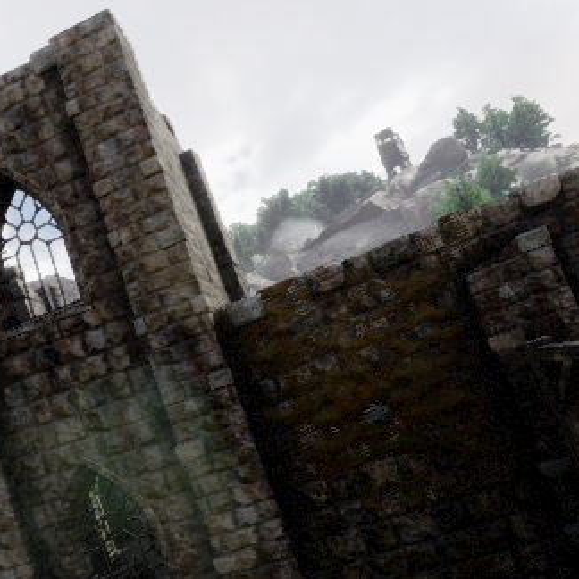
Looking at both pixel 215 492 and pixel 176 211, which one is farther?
pixel 176 211

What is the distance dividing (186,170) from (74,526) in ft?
31.2

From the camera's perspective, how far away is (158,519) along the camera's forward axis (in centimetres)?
967

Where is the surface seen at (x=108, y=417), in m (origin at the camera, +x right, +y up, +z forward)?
(-3.33, -2.35, 9.97)

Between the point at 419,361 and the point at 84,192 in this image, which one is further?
the point at 84,192

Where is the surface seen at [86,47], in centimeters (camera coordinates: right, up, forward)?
(-382, 452, 1060)

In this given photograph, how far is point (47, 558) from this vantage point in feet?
31.8

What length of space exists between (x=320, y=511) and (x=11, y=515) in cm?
560

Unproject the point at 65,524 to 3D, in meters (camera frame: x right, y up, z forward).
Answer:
(-4.16, -4.39, 9.79)

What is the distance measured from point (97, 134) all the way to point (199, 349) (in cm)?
441

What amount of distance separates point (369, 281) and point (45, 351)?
6034 mm

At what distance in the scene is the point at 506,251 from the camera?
9.65 m

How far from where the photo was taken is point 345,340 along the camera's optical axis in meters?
9.96

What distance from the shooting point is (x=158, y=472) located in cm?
980

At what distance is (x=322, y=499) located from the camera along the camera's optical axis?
965cm

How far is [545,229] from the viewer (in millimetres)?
9635

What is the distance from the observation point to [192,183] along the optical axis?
15394 mm

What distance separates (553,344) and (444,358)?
78.3 inches

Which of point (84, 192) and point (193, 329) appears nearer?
point (193, 329)

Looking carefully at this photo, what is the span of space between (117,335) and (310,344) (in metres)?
3.51

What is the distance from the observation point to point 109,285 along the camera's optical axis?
1031 centimetres
